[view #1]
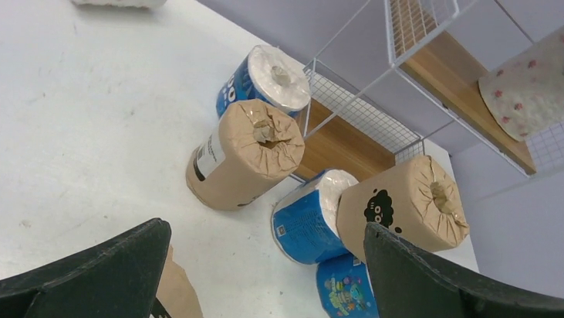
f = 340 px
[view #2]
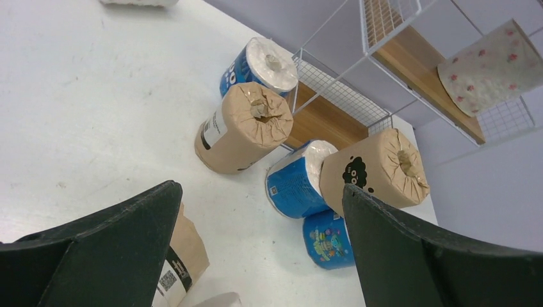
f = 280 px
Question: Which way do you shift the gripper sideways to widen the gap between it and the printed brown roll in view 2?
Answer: left

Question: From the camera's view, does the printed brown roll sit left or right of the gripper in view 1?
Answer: right

